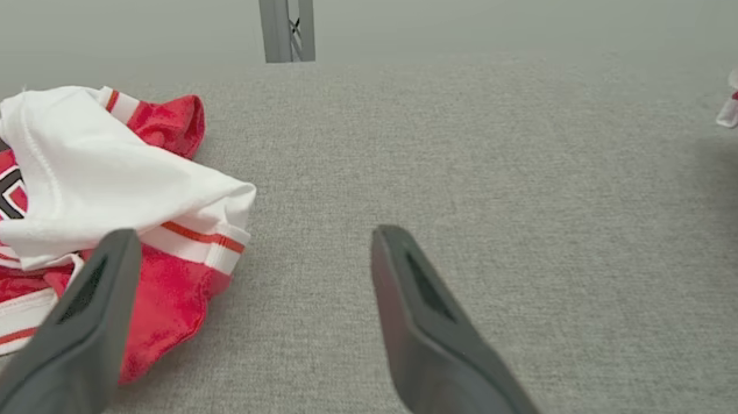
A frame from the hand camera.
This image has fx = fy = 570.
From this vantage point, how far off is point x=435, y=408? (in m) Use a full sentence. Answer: Point x=435, y=408 lies at roughly 0.081m from the camera.
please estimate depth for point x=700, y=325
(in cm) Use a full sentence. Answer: Relative to the camera, point x=700, y=325 sits at a depth of 22.8cm.
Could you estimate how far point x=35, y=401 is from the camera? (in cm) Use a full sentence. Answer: The camera is separated from point x=35, y=401 by 6.5cm.
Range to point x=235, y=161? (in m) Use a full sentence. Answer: Point x=235, y=161 appears at a camera distance of 0.303m.
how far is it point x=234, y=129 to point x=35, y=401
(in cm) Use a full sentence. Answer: The segment joining point x=234, y=129 and point x=35, y=401 has a length of 28.2cm.
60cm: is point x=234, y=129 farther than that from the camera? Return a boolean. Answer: False
